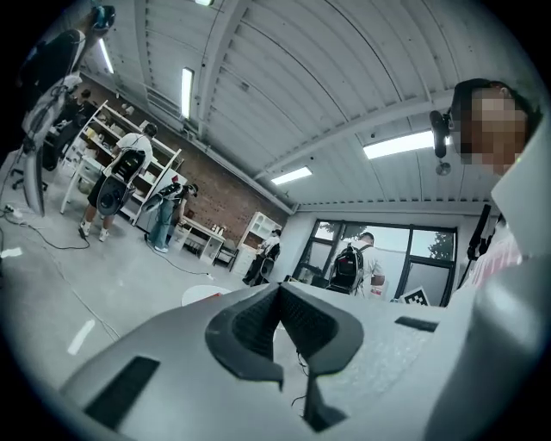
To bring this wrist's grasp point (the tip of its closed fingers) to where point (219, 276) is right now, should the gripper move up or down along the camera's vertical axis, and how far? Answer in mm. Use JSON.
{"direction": "down", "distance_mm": 1281}

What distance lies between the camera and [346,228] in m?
3.479

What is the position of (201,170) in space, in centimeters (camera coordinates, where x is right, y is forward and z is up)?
(-234.2, 343.9, 150.2)

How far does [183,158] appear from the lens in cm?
312.8

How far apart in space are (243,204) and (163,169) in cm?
252.9

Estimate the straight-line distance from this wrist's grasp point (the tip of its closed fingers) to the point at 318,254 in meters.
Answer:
4.009

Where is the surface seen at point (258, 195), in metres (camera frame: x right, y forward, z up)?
(-0.697, 4.507, 0.871)

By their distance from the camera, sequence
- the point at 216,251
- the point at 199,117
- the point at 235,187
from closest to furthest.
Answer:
the point at 199,117
the point at 216,251
the point at 235,187

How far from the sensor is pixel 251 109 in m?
1.942

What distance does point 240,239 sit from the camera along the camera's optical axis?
4.116 metres

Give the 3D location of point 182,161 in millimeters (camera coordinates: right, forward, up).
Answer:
(-2787, 3089, 1700)

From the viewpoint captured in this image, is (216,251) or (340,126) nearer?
(340,126)

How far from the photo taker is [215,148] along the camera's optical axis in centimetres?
368.1

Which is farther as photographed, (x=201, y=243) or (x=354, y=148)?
(x=201, y=243)

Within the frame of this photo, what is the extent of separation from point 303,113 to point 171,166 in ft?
11.959

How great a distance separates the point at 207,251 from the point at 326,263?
335.4 centimetres

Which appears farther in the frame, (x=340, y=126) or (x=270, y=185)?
(x=270, y=185)

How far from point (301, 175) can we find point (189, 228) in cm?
304.4

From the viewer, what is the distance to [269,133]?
2.373 m

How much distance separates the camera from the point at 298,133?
2072mm

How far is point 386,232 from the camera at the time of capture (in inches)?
100.54

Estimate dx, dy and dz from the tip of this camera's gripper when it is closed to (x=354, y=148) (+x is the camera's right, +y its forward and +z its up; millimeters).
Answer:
(1249, 1697, 1233)

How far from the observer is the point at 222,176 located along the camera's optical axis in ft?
12.497

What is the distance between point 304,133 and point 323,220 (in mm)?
2922

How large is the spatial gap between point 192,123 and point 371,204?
5.276 meters

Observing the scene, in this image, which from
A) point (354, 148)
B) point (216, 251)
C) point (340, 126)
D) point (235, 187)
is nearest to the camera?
point (340, 126)

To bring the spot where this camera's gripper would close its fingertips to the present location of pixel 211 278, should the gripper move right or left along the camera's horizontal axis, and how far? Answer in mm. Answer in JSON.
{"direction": "left", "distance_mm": 1397}
